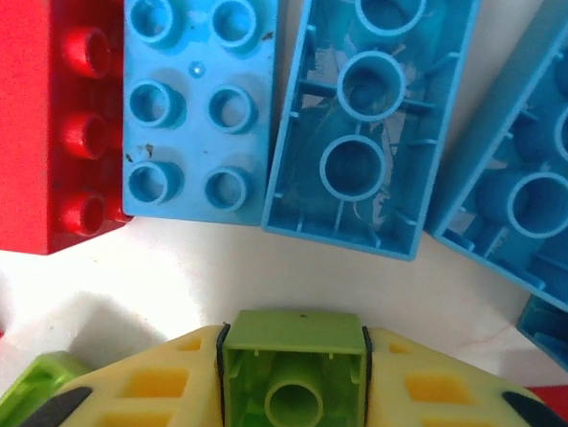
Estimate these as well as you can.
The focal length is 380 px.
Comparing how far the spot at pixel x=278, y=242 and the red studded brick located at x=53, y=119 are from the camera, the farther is the spot at pixel x=278, y=242.
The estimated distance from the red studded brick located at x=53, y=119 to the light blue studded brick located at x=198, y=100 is 2.7 centimeters.
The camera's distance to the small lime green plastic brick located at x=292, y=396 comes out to 9.0 centimeters.
